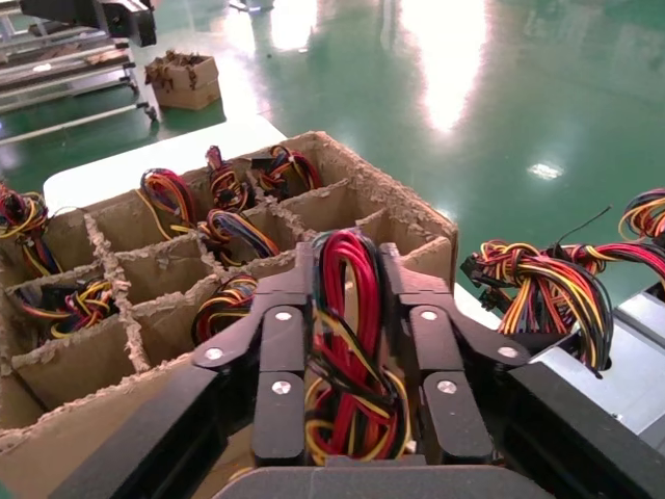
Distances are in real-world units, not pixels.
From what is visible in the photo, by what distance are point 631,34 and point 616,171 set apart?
85.46 inches

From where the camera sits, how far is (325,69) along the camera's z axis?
3.734 meters

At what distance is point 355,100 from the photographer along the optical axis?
326.5cm

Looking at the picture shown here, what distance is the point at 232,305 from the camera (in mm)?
373

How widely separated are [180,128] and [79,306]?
3.078 m

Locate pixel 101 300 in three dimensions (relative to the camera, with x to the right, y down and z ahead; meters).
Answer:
(-0.194, 0.043, 0.372)

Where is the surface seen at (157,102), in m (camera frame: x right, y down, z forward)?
(-1.367, -1.146, 3.485)

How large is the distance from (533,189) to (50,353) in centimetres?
241.1

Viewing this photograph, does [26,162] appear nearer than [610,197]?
No

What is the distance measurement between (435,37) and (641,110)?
1.857 metres

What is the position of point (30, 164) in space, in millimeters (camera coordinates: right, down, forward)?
(-2014, -566, 2935)

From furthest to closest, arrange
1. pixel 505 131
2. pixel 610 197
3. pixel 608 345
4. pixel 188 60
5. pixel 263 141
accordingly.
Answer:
pixel 188 60 > pixel 505 131 > pixel 610 197 > pixel 263 141 > pixel 608 345

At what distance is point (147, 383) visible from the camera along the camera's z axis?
0.304m

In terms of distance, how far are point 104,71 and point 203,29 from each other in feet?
6.726

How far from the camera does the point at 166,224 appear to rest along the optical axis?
51.9 cm

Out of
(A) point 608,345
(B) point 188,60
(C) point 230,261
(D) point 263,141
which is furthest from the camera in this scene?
(B) point 188,60

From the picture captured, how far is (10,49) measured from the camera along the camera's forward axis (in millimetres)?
3350

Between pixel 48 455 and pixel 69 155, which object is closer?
pixel 48 455

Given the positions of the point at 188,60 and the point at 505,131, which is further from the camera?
the point at 188,60

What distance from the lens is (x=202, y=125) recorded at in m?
3.191

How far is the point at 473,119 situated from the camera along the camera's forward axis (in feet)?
9.726

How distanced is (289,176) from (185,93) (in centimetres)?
320.7

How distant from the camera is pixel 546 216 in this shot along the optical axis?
2.209 metres
